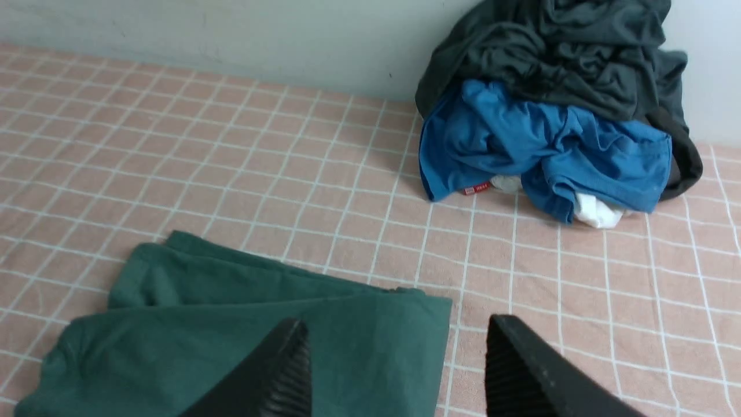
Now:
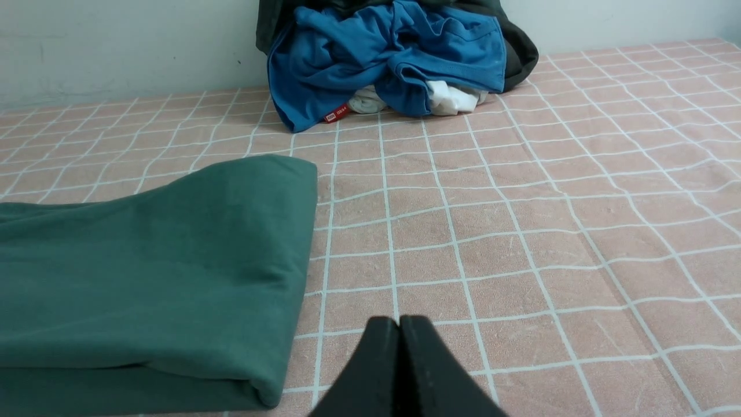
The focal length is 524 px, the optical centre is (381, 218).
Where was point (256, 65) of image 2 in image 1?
[407, 83]
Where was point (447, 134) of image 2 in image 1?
[581, 256]
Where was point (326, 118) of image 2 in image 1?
[465, 190]
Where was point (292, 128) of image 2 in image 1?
[431, 198]
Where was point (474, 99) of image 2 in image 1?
[619, 216]
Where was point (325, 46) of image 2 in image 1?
[484, 138]
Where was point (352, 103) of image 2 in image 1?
[493, 180]
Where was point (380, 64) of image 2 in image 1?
[534, 159]
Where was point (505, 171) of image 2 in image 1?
[628, 338]
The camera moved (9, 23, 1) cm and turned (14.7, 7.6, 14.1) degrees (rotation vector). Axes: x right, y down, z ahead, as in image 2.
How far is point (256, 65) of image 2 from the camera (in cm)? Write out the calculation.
In image 1: (407, 83)
Lens distortion: small
With the camera's turn undone = (407, 83) rotated by (-14.7, -7.6, -14.1) degrees = (321, 225)
Shift in y = 225 - 65 = 160 px
Pixels from centre = 225 - 218 = 7 px
Depth = (focal length * move down - pixels from centre * move ahead) / shift = (524 * 23 - 7 * 1) / 160 = (12052 - 7) / 160 = 12045 / 160 = 75.3 cm
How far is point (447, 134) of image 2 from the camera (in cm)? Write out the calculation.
In image 1: (581, 256)
Lens distortion: small
With the camera's turn undone = (581, 256) rotated by (-14.7, -7.6, -14.1) degrees = (531, 348)
Shift in y = 348 - 134 = 214 px
Pixels from centre = 348 - 218 = 130 px
Depth = (focal length * move down - pixels from centre * move ahead) / shift = (524 * 23 - 130 * 1) / 214 = (12052 - 130) / 214 = 11922 / 214 = 55.7 cm
